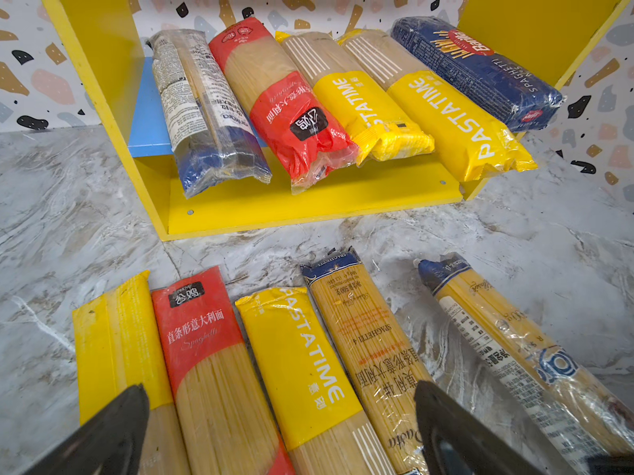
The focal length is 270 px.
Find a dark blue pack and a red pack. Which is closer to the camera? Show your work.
Dark blue pack: at (487, 76), depth ≈ 31.1 cm
Red pack: at (305, 135), depth ≈ 23.9 cm
Depths: 23.9 < 31.1
Closer to the camera: red pack
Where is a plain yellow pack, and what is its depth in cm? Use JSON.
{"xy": [479, 149], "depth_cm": 24.6}
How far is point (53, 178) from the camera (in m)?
0.441
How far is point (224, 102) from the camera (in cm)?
26.4
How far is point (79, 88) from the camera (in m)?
0.503
